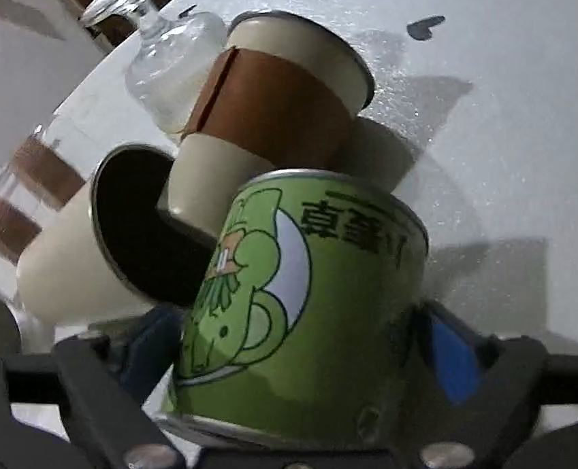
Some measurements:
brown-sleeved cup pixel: (271, 102)
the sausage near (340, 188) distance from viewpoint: Sausage not found
